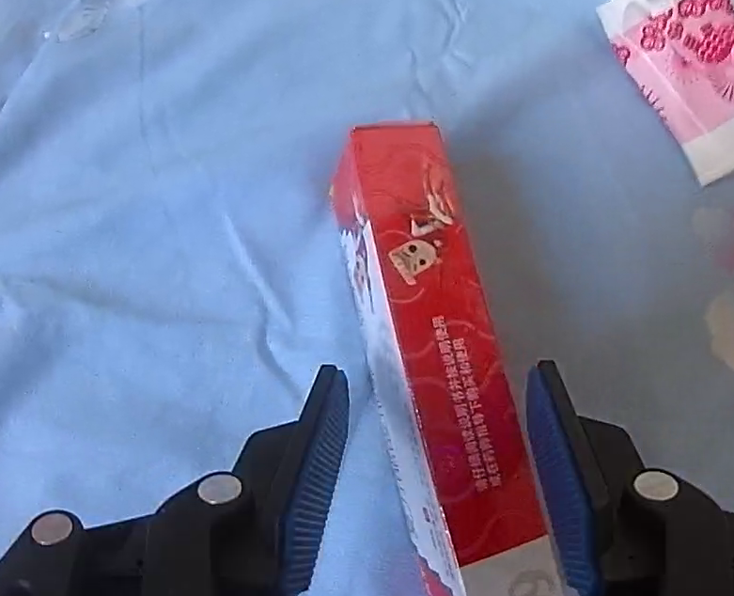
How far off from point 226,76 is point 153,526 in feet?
0.488

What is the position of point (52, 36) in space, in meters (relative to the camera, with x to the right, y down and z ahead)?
(-0.116, -0.088, 0.169)

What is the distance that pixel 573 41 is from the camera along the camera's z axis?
0.203 m

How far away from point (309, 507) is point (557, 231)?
0.129m

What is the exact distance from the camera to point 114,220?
16.1cm

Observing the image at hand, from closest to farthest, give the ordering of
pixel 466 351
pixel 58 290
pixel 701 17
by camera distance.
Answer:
pixel 466 351 < pixel 58 290 < pixel 701 17

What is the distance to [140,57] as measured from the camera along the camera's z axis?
0.575 ft

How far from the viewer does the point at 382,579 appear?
0.147 m

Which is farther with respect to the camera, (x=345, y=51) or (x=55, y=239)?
(x=345, y=51)

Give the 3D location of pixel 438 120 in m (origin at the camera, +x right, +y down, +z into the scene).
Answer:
(0.023, -0.059, 0.187)

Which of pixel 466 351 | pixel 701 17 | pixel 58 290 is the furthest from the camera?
pixel 701 17

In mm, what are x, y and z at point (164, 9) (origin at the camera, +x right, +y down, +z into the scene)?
(-76, -100, 182)

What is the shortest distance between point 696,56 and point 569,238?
0.091 meters

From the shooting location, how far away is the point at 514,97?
194 millimetres

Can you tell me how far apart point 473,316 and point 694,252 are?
11.6cm

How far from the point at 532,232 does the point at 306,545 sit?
129 millimetres

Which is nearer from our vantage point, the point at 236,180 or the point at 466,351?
the point at 466,351

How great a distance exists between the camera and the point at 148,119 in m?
0.171

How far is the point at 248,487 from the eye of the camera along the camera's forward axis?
84mm

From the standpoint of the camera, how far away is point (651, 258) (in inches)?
7.38

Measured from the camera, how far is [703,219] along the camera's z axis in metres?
0.196

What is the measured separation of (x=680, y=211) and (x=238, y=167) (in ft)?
0.525

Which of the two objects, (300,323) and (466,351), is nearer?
(466,351)
